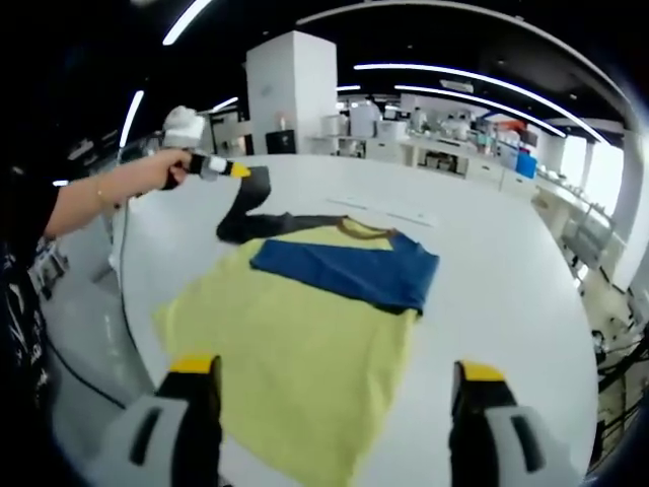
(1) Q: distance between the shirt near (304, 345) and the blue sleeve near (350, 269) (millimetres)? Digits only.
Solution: 146
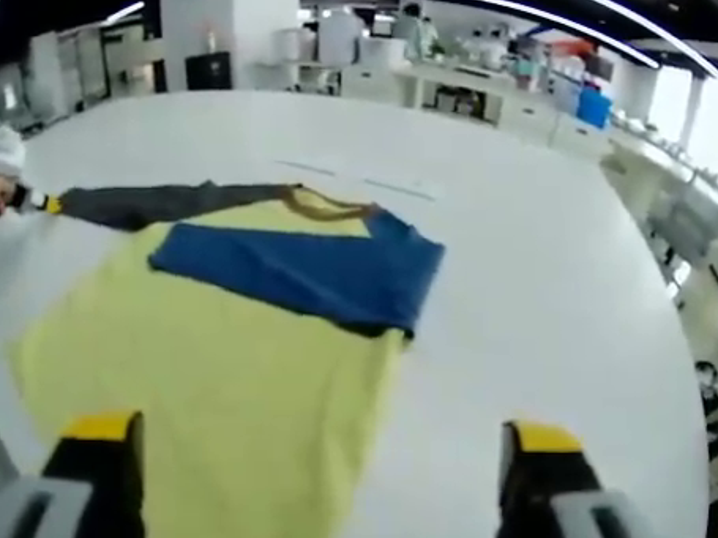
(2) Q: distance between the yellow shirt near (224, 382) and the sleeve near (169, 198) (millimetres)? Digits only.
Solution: 334
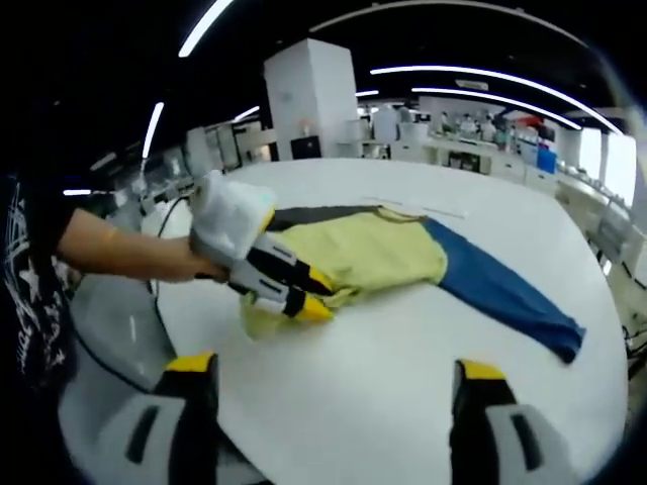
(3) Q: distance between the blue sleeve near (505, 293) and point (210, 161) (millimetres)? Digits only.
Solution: 5875
